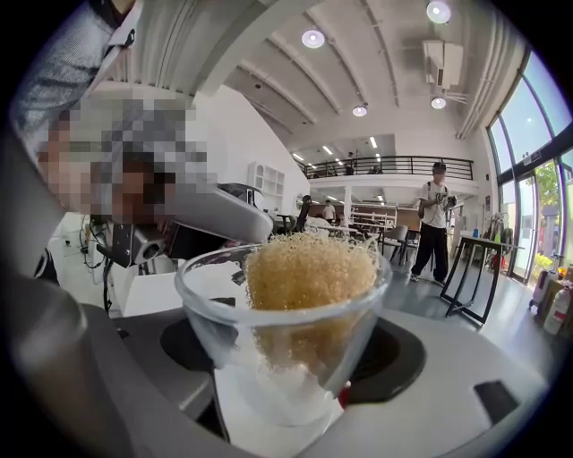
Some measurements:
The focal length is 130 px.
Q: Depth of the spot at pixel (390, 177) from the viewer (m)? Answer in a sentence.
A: From where the picture was taken, the spot at pixel (390, 177) is about 4.215 meters away.
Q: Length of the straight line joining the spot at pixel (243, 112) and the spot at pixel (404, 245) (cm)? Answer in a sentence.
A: The spot at pixel (243, 112) and the spot at pixel (404, 245) sit about 442.6 centimeters from each other.
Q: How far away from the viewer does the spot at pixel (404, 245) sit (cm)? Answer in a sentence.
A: Measured from the camera, the spot at pixel (404, 245) is 213.1 centimeters away.
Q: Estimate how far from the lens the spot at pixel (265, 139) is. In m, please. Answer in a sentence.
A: Seen from the camera, the spot at pixel (265, 139) lies at a depth of 3.020 meters.
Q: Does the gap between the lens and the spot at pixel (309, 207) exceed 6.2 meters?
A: nope
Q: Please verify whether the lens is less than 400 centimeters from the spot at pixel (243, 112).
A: yep
